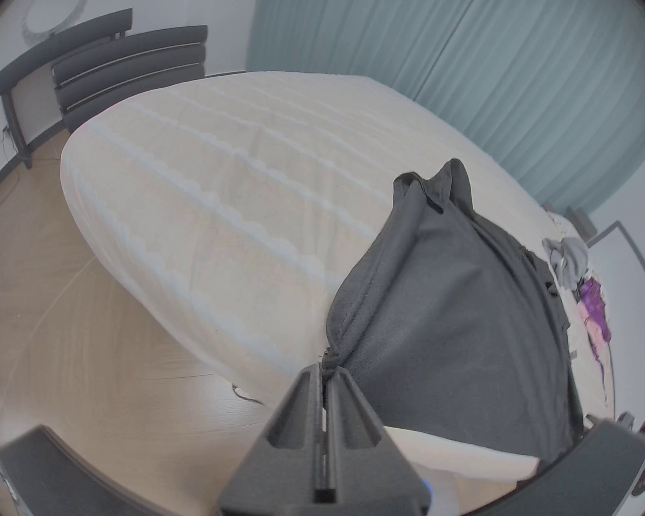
From the viewpoint of this photo, point 427,145 is 0.463 m away.
The depth at point 160,318 is 0.195 m.
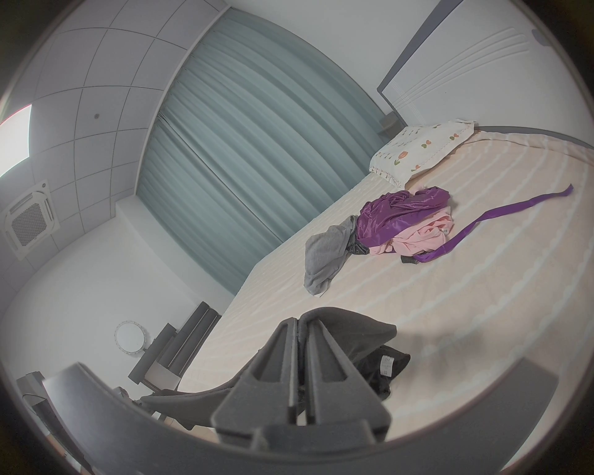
From the viewpoint of this photo, point 208,256 is 2.426 m away.
The depth at point 388,317 is 0.272 m.
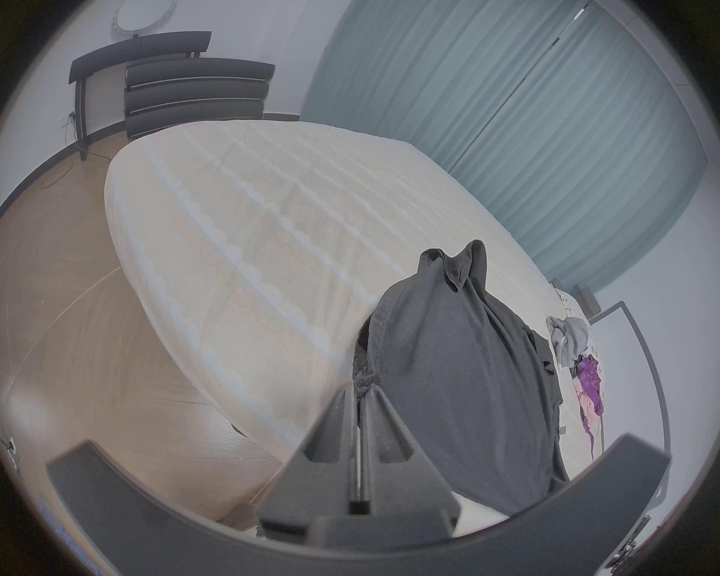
From the viewpoint of this photo, point 231,387 is 0.124 m away.
The depth at point 367,330 is 0.181 m.
